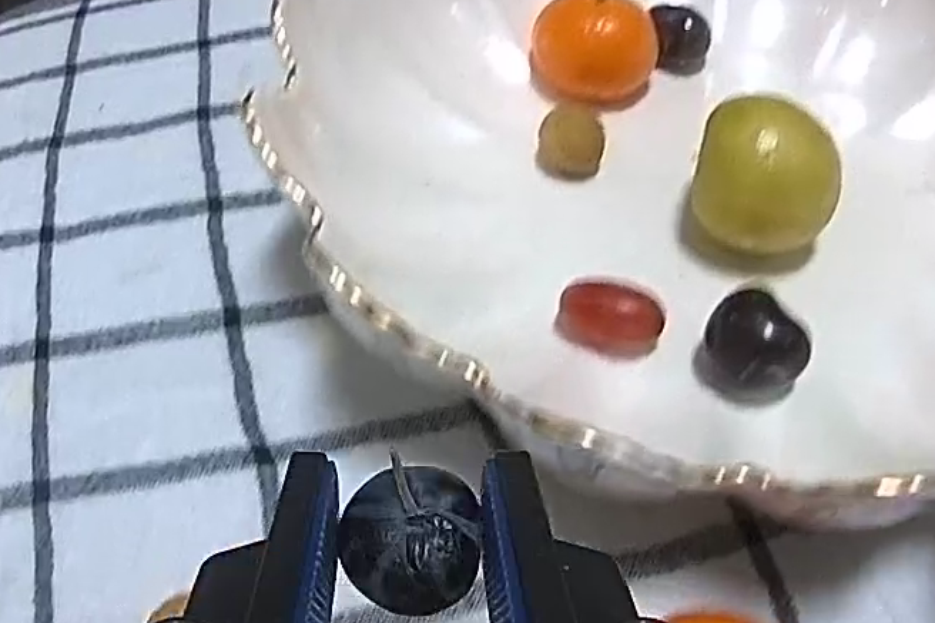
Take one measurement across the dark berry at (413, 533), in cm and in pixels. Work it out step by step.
Actual size ~ 2.2 cm
Endpoints: (389, 612), (434, 466)
Size in the image = sqrt((434 - 389)**2 + (612 - 466)**2) = 153 px
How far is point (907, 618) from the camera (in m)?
0.179
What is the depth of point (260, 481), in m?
0.222
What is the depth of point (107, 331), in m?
0.260
